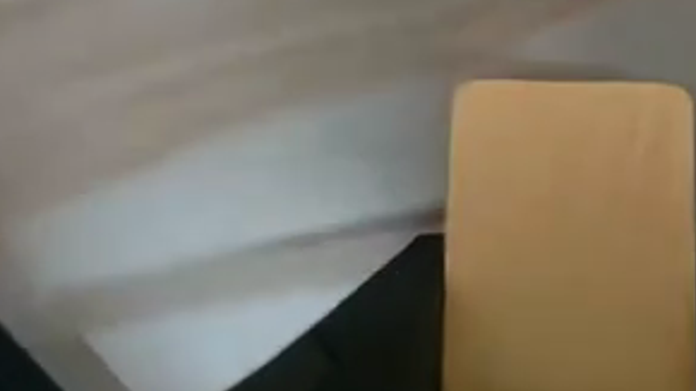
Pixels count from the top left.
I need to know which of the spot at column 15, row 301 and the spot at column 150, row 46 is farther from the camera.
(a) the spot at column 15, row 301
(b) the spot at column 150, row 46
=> a
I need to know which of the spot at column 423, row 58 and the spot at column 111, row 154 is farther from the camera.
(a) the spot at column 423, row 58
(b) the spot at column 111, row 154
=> b
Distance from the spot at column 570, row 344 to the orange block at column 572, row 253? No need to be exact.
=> 10 mm
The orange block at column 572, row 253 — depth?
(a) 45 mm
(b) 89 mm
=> b
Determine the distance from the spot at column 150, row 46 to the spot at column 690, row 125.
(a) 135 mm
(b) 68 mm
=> b
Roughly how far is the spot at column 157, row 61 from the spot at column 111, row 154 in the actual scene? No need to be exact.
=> 18 mm
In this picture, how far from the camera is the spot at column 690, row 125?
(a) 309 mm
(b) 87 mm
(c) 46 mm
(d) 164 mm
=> b
